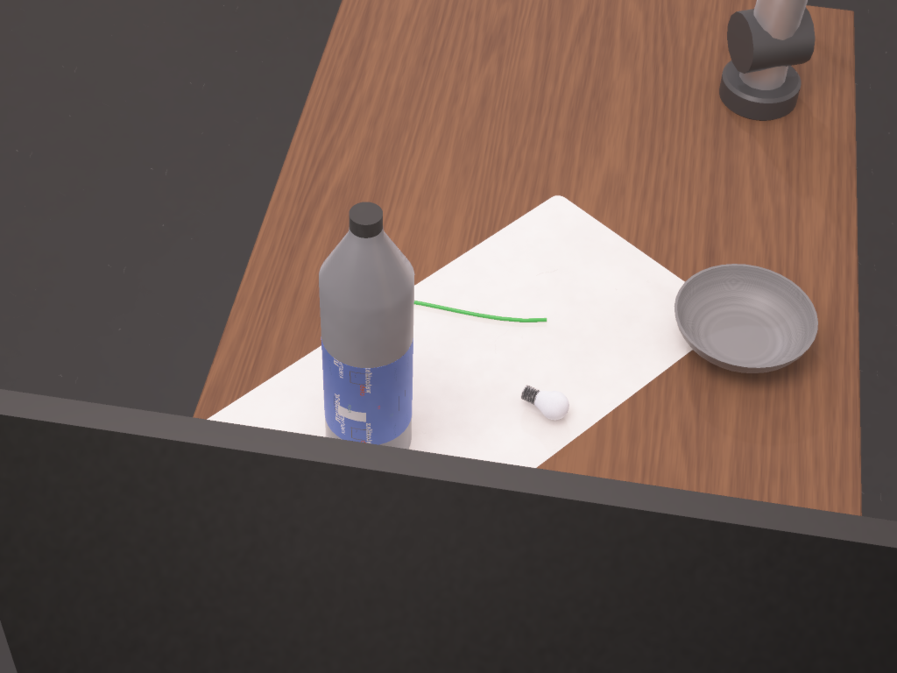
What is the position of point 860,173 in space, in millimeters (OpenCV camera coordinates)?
(744, -295, 2878)

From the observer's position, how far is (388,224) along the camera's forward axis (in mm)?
1847

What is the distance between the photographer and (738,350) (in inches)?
67.85

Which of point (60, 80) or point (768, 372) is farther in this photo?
point (60, 80)

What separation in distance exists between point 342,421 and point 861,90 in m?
1.817

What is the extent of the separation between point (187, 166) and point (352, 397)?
141.5 cm

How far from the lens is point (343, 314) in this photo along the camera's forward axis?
4.728ft

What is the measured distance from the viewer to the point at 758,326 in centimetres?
174.8

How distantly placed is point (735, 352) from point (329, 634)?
2.428 ft

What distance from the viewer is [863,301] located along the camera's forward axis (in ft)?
8.715

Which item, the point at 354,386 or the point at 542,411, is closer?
the point at 354,386

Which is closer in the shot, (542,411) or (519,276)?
(542,411)

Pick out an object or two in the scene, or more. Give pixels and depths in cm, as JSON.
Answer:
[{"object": "bottle", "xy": [367, 335], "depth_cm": 145.5}]

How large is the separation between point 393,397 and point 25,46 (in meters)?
1.813

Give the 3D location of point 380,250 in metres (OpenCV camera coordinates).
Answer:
(-0.060, -0.077, 1.418)

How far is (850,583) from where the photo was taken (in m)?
0.982

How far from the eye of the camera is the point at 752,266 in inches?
69.26

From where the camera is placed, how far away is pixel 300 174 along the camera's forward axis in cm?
190.2
